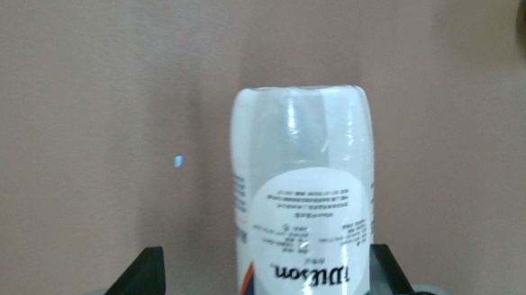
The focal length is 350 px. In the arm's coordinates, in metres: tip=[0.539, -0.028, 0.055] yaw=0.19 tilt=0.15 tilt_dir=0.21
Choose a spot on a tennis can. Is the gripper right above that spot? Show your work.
Tennis can: pixel (304, 231)
Spot straight below the gripper: (266, 246)
Offset right in the picture ~ 0.018 m
Offset up in the picture ~ 0.009 m
Picture right, in the arm's axes = (cos(yaw), sin(yaw)) = (cos(0.19), sin(0.19)) = (0.982, 0.189)
Picture up, in the arm's axes = (-sin(yaw), cos(yaw)) = (-0.189, 0.982)
Move = offset right * picture right + offset up * picture up = 0.018 * (0.982, 0.189) + 0.009 * (-0.189, 0.982) = (0.016, 0.012) m
Goal = tip + move = (0.539, -0.028) + (0.016, 0.012) = (0.555, -0.016) m
Distance to move = sqrt(0.016**2 + 0.012**2) = 0.02000 m
Lined up (within 0.02 m)? 0.02000 >= 0.02, so no
